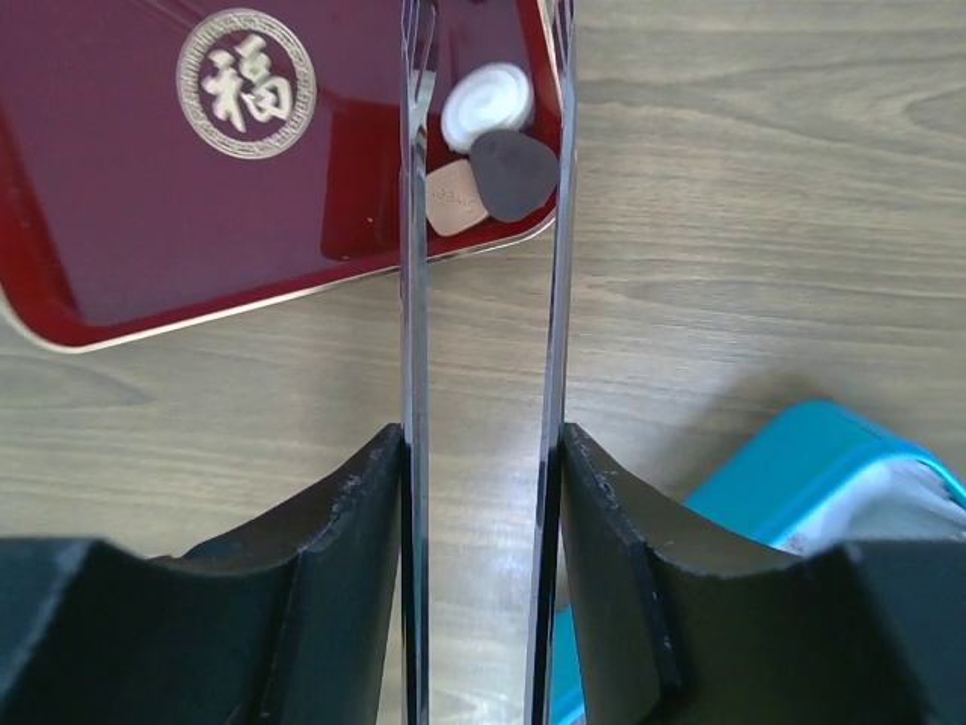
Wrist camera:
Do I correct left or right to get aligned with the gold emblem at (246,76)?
Left
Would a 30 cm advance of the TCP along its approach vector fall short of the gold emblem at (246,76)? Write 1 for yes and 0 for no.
0
